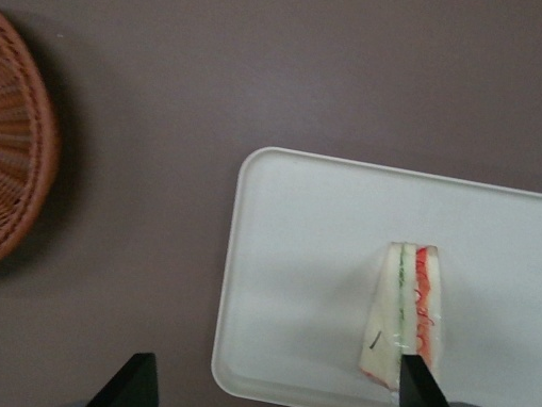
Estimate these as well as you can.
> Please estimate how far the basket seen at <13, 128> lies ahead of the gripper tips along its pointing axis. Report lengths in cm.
Only counting the approach direction, the basket seen at <13, 128> is forward of the fingertip plane by 27.3 cm.
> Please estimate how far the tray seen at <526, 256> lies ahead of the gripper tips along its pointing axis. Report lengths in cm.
Only counting the approach direction, the tray seen at <526, 256> is forward of the fingertip plane by 25.1 cm.
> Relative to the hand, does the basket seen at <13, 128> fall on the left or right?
The side of the gripper that the basket seen at <13, 128> is on is the left.
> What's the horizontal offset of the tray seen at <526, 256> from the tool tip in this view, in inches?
Seen from the wrist camera, the tray seen at <526, 256> is offset from the fingertips by 9.0 in to the right.
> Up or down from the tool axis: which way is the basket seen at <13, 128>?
In the gripper's own frame, pointing straight at the basket seen at <13, 128> requires the gripper to move up.
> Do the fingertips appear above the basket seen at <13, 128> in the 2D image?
No.
